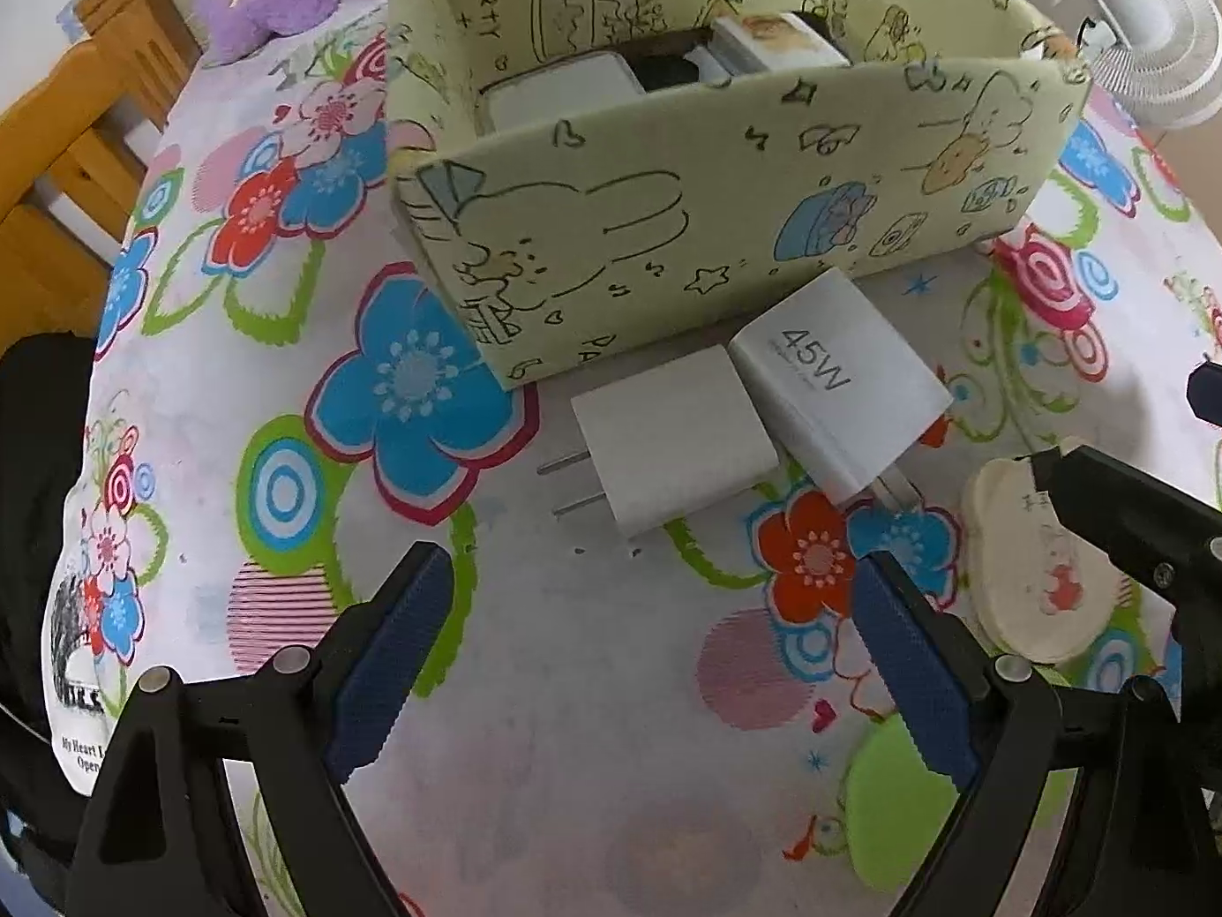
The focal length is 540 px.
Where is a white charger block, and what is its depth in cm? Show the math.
Pixel: (674, 439)
Edge pixels: (594, 470), (753, 407)
Size in the image = sqrt((753 - 594)^2 + (470 - 407)^2) = 171 px
Real size: about 4.5 cm
Distance from the camera = focal length * real size / size in the image = 540 * 4.5 / 171 = 14.2 cm
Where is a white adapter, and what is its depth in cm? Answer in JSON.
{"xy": [835, 383], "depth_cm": 14.3}
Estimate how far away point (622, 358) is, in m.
0.173
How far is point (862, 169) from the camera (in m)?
0.114
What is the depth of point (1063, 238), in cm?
19.4
